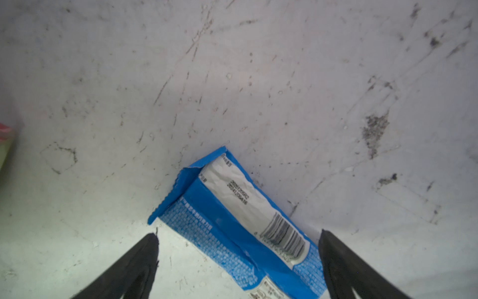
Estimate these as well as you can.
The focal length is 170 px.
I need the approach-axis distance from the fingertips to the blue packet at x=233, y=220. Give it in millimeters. Around 10 millimeters.
